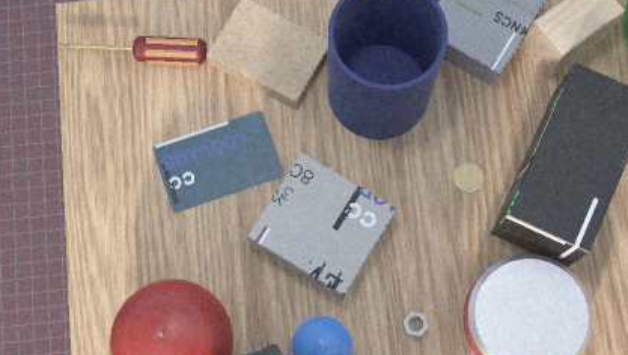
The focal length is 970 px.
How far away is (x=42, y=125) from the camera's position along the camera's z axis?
1487 mm

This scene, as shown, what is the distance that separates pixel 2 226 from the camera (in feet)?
4.757

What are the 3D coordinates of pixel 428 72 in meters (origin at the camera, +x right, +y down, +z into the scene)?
(0.072, -0.066, 0.614)

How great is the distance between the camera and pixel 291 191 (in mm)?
683

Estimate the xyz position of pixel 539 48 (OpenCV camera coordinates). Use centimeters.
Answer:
(16.6, -9.4, 71.0)

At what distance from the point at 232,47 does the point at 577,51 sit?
0.254 meters

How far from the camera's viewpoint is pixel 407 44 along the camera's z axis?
718mm

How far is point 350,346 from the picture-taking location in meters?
0.655

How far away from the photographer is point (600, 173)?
64.5cm

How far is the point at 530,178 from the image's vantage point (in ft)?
2.115

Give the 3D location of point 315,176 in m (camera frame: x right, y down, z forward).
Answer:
(0.001, -0.001, 0.685)

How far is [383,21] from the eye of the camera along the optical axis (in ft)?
2.275

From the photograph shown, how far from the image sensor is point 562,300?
65.7 cm
